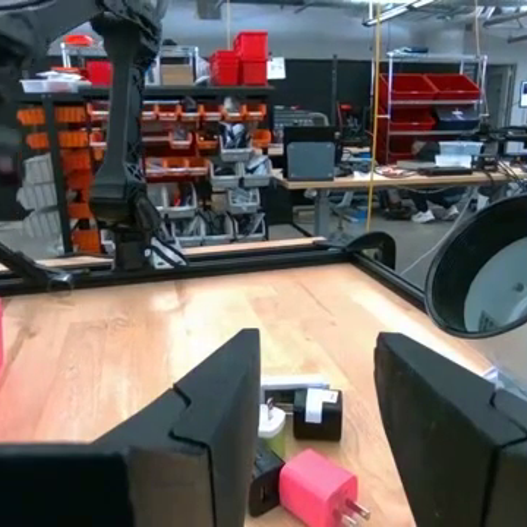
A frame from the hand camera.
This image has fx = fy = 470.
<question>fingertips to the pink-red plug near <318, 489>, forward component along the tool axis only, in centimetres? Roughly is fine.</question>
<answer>12 centimetres</answer>
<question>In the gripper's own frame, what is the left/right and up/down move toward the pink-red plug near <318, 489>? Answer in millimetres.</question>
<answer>18 millimetres to the right / 167 millimetres down</answer>
